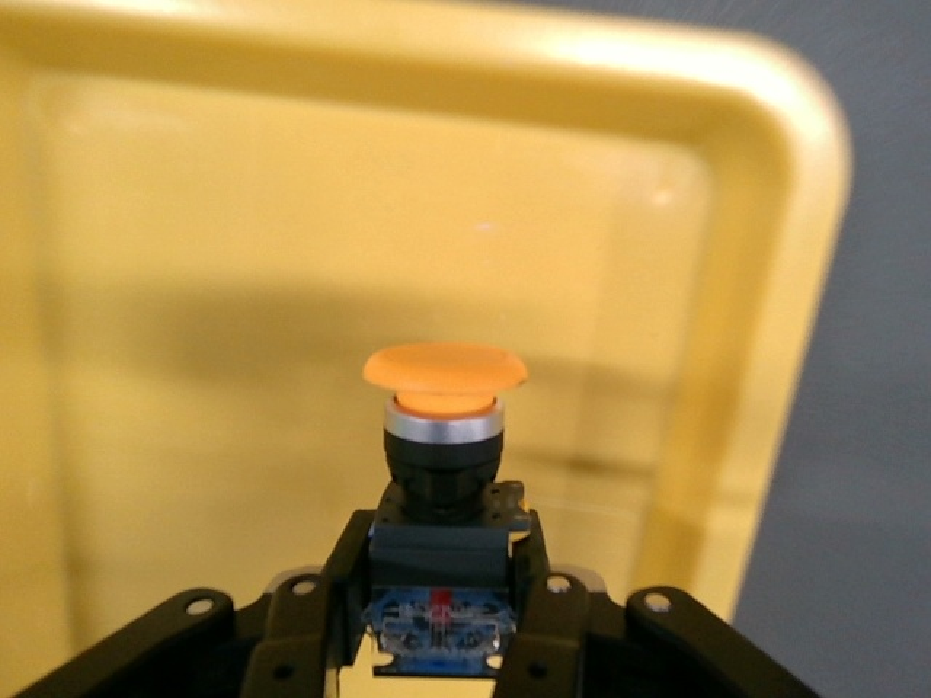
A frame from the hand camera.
How far does the yellow-capped button extend at its longest?
(A) 13.9 inches
(B) 6.5 inches
(C) 3.0 inches
(D) 1.4 inches
Answer: D
Tell me the distance from the viewpoint to the yellow-capped button.
(A) 2.6 inches
(B) 5.1 inches
Answer: B
Straight-line distance, the yellow tray at column 259, row 192 to the yellow-capped button at column 438, row 378?
(A) 6.0 inches
(B) 3.7 inches
Answer: B
